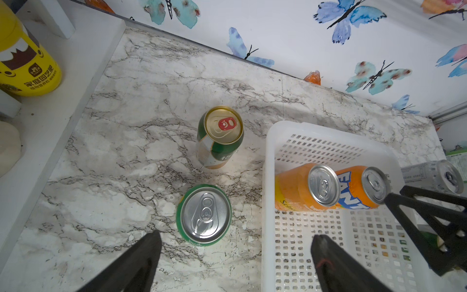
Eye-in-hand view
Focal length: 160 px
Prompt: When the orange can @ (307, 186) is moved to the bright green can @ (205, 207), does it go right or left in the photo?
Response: Left.

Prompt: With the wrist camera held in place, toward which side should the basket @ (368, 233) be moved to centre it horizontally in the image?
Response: Left.

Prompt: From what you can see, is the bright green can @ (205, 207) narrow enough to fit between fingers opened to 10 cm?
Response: Yep.

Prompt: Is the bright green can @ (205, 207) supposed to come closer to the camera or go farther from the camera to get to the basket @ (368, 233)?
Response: Farther.

